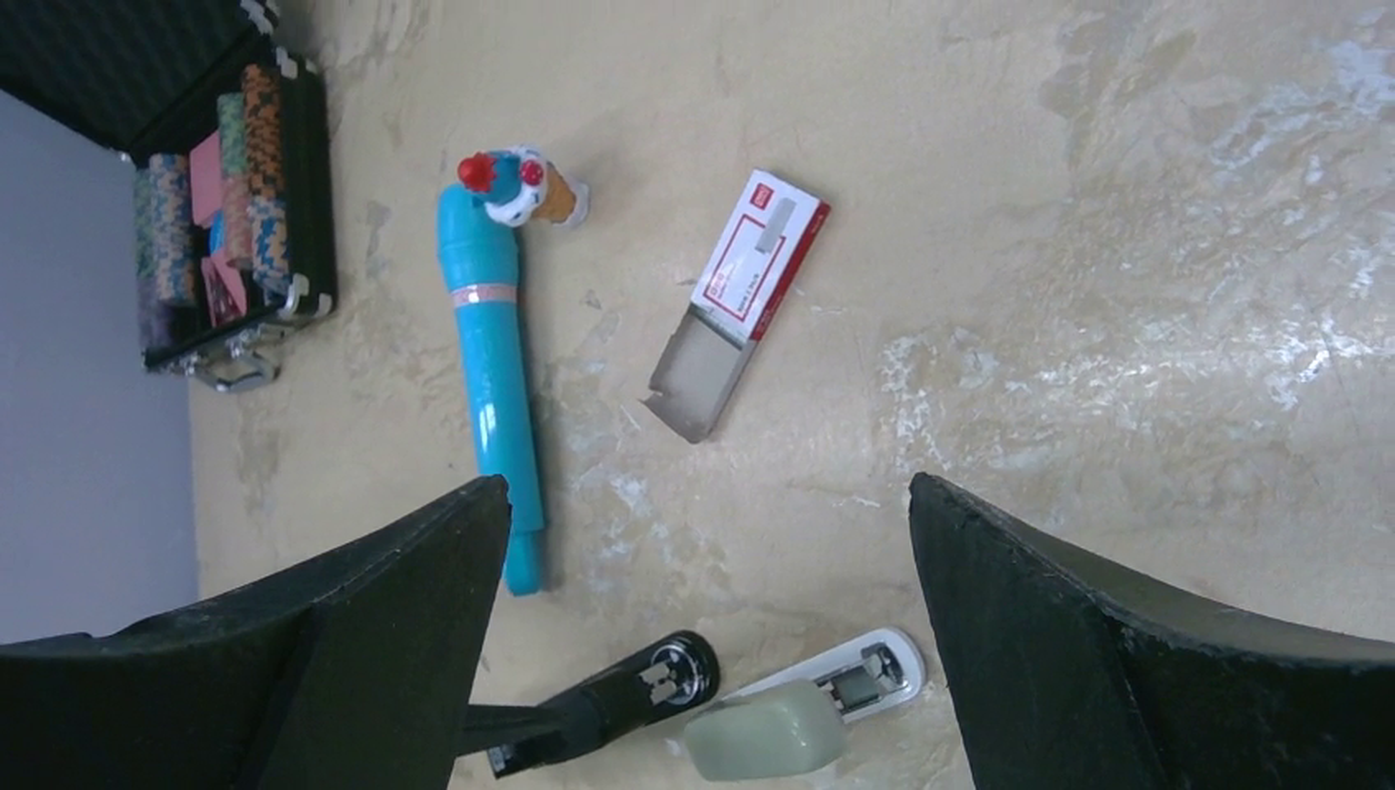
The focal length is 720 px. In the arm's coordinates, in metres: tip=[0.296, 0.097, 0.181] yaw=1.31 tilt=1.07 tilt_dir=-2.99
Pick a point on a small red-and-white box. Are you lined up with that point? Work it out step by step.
Small red-and-white box: pixel (777, 218)
Going straight down, the gripper lands at: (953, 510)
Gap right in the image ≈ -0.065 m
Gap up in the image ≈ 0.128 m
Image right, in the arm's axes = (cos(yaw), sin(yaw)) = (cos(1.31), sin(1.31)) = (0.258, 0.966)
Image up, in the arm's axes = (-sin(yaw), cos(yaw)) = (-0.966, 0.258)
Move = gap right * image right + gap up * image up = -0.065 * (0.258, 0.966) + 0.128 * (-0.966, 0.258) = (-0.140, -0.030) m
Target = tip + move = (0.296, 0.097) + (-0.140, -0.030) = (0.156, 0.067) m
Length of the move = sqrt((-0.140)^2 + (-0.030)^2) = 0.143 m
Lined up (within 0.02 m)? 0.143 >= 0.02, so no
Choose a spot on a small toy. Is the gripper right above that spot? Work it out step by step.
Small toy: pixel (515, 185)
Going straight down, the gripper lands at: (953, 510)
Gap right in the image ≈ -0.186 m
Gap up in the image ≈ 0.156 m
Image right, in the arm's axes = (cos(yaw), sin(yaw)) = (cos(1.31), sin(1.31)) = (0.258, 0.966)
Image up, in the arm's axes = (-sin(yaw), cos(yaw)) = (-0.966, 0.258)
Move = gap right * image right + gap up * image up = -0.186 * (0.258, 0.966) + 0.156 * (-0.966, 0.258) = (-0.199, -0.139) m
Target = tip + move = (0.296, 0.097) + (-0.199, -0.139) = (0.097, -0.042) m
Length of the move = sqrt((-0.199)^2 + (-0.139)^2) = 0.243 m
Lined up (within 0.02 m)? 0.243 >= 0.02, so no
